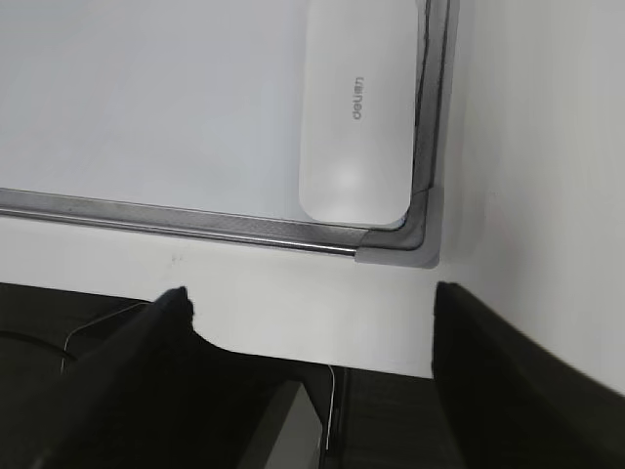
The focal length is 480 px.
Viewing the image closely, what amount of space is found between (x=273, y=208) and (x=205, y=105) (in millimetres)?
79

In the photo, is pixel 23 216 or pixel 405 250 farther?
pixel 23 216

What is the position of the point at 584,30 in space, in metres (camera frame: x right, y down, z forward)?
(0.159, -0.110, 0.285)

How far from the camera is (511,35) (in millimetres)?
289

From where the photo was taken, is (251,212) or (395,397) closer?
(251,212)

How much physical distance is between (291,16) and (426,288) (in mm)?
185

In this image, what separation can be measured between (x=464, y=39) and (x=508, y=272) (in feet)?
0.46

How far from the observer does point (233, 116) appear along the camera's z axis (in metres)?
0.30

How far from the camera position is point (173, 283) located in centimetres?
29.9

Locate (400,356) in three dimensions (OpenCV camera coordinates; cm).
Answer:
(5.0, 8.1, 28.1)

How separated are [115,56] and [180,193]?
0.10 meters

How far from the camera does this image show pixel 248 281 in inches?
11.58

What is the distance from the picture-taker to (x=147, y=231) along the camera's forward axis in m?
0.30

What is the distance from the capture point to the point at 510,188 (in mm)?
281

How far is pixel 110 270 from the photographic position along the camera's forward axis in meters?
0.30

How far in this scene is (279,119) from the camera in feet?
0.96

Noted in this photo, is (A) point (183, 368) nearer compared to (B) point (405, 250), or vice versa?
(A) point (183, 368)
